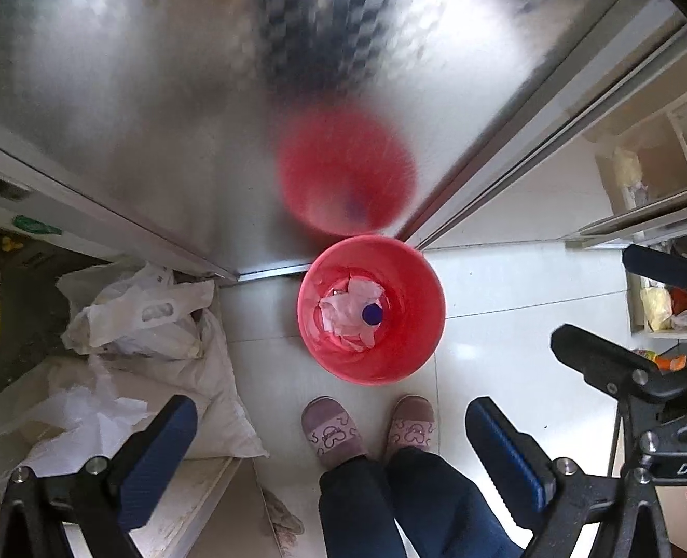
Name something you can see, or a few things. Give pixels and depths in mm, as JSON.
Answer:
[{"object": "shiny metal panel", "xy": [143, 112], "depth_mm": 112}, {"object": "red bin", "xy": [421, 278], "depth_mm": 437}]

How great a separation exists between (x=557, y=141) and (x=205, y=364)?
539 mm

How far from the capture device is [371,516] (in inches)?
14.69

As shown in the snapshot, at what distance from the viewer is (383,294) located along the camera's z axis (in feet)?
1.847

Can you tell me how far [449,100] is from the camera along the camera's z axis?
0.505ft

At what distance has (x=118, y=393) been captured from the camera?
0.310 metres

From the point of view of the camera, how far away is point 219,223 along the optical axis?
0.283 metres

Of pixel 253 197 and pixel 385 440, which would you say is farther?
pixel 385 440

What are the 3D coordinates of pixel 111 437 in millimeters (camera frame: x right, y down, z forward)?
(-269, 179, 260)

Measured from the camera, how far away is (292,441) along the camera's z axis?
1.896ft

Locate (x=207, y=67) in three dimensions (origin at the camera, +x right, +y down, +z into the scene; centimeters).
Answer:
(-5.3, -8.8, 9.9)

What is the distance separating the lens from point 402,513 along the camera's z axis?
1.382 feet

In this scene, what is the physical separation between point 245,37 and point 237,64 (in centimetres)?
1.5

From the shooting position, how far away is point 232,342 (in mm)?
597

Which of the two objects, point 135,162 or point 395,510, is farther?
point 395,510

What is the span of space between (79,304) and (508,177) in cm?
48.5

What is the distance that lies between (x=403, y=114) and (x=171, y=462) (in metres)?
0.199

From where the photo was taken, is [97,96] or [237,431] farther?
[237,431]
